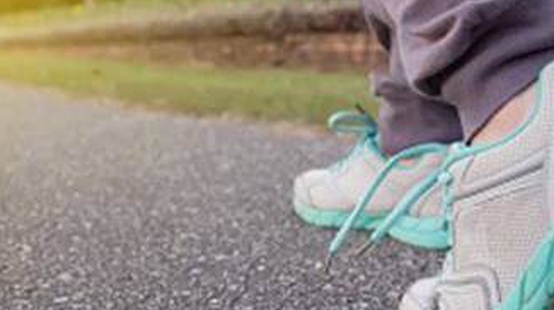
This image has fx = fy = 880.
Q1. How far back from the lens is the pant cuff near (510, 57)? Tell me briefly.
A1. Depth: 58.9cm.

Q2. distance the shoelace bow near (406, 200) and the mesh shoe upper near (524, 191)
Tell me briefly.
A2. approx 10.1cm

